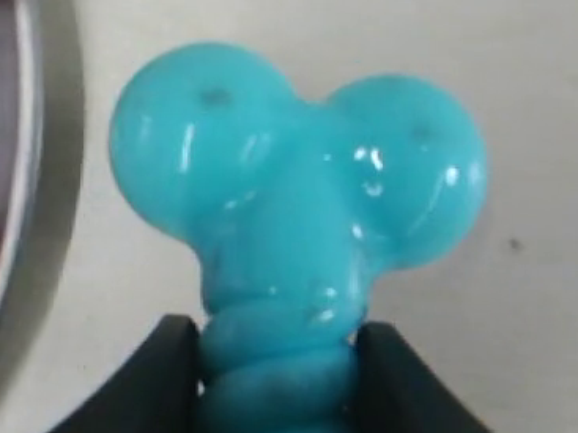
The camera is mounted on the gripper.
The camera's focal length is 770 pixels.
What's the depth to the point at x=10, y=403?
Looks like 0.163 meters.
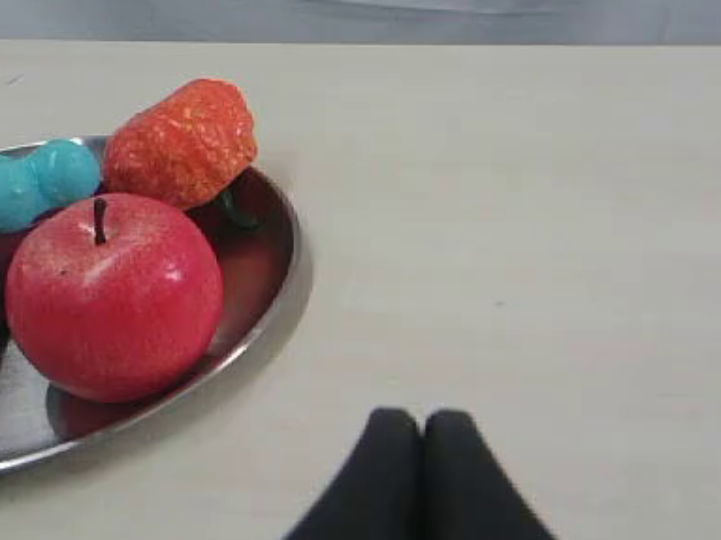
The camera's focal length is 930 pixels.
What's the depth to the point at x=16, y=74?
Looks like 0.685 meters.
